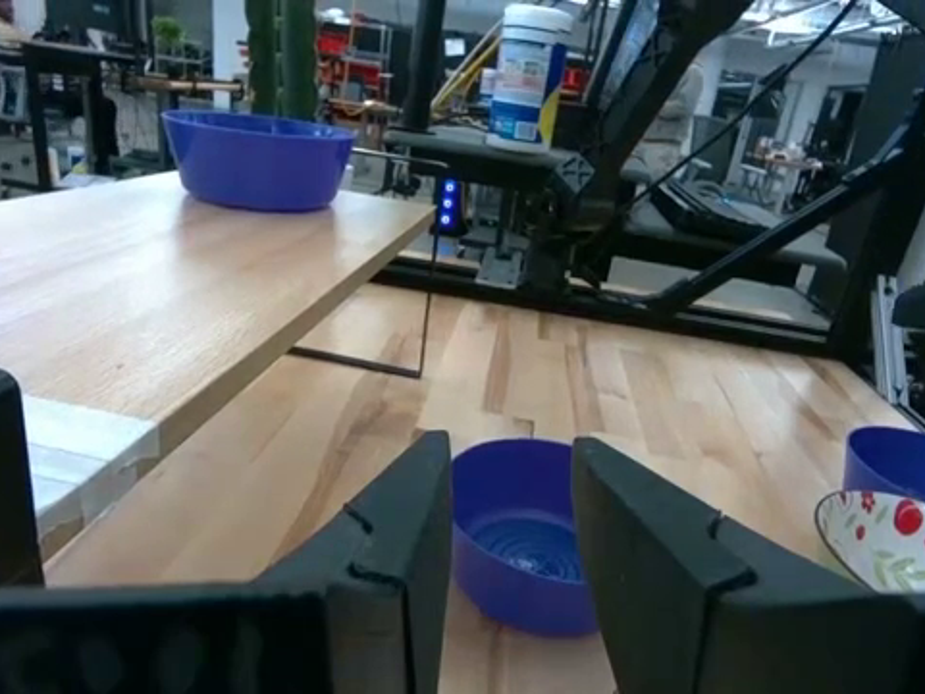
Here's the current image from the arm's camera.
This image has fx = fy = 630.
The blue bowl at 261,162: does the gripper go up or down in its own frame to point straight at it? up
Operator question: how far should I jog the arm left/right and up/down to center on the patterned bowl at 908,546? 8.9 in right / 6.0 in down
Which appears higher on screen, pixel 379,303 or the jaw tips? pixel 379,303
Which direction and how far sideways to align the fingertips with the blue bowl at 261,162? 5.3 in left
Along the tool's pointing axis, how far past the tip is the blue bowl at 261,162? around 12.0 in
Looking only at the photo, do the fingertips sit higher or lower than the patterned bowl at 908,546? higher
